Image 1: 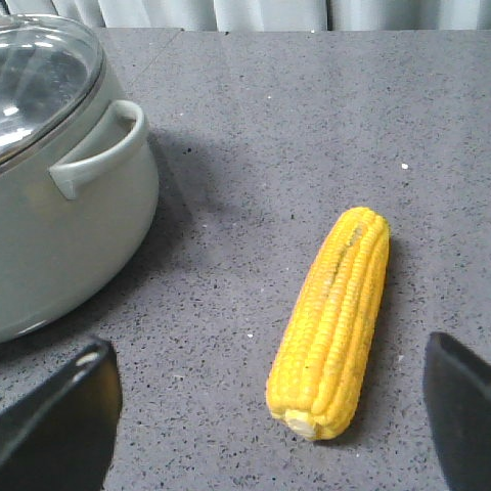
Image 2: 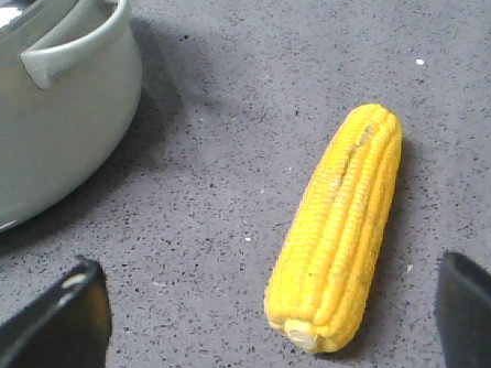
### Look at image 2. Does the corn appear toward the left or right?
right

